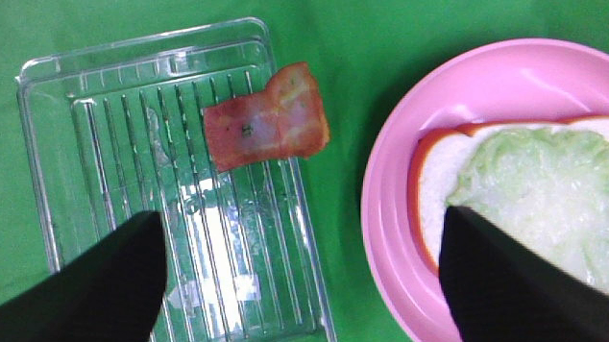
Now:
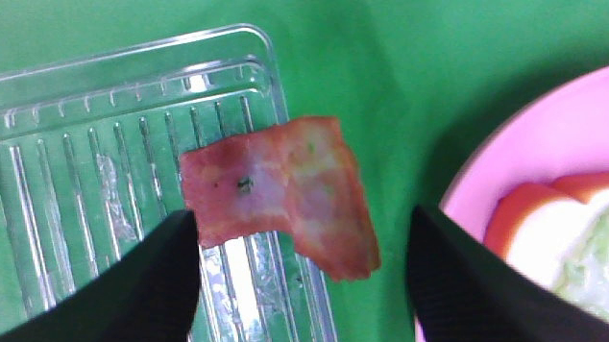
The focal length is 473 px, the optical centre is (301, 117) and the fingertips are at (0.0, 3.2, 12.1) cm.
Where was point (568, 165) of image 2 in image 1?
[466, 115]
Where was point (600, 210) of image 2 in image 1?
[480, 141]
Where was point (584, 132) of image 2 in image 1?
[475, 91]
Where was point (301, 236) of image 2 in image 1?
[286, 145]
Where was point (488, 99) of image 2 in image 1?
[411, 71]
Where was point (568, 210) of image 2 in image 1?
[460, 141]
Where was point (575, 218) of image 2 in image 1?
[464, 146]
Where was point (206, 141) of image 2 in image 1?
[220, 101]
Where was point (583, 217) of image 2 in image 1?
[469, 145]
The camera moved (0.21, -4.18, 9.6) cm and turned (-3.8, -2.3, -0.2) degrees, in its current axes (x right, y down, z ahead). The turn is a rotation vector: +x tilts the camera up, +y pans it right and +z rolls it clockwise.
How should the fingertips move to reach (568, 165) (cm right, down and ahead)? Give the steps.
Match in image 1: (466, 115)
Lens distortion: small
Without the rotation = (466, 115) rotated by (3.8, 2.3, 0.2) degrees = (488, 84)
Parallax in y = 84 − 165 = -81 px
Pixels from centre = 84 − 117 = -33 px
Depth = (focal length × move down − pixels from centre × move ahead) / parallax = (473 × (-4.18) − (-33) × 9.6) / (-81) = (-1977.14 − (-316.8)) / (-81) = -1660.34 / (-81) = 20.5 cm
Right of the camera ≈ 11.4 cm
Down from the camera ≈ 2.1 cm
Offset = (right, down, depth) − fingertips = (11.4, 2.1, 20.5) − (0.0, 3.2, 12.1) = (11.4, -1.1, 8.4) cm
Would closing now pinch that exact spot? no
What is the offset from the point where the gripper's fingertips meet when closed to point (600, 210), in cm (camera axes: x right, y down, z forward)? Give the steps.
Match in image 1: (480, 141)
Lens distortion: small
Without the rotation = (480, 141) rotated by (3.8, 2.3, 0.2) degrees = (502, 110)
Parallax in y = 110 − 210 = -100 px
Pixels from centre = 110 − 117 = -7 px
Depth = (focal length × move down − pixels from centre × move ahead) / parallax = (473 × (-4.18) − (-7) × 9.6) / (-100) = (-1977.14 − (-67.2)) / (-100) = -1909.94 / (-100) = 19.1 cm
Right of the camera ≈ 11.9 cm
Down from the camera ≈ 3.7 cm
Offset = (right, down, depth) − fingertips = (11.9, 3.7, 19.1) − (0.0, 3.2, 12.1) = (11.9, 0.5, 7.0) cm
Would closing now pinch that exact spot? no
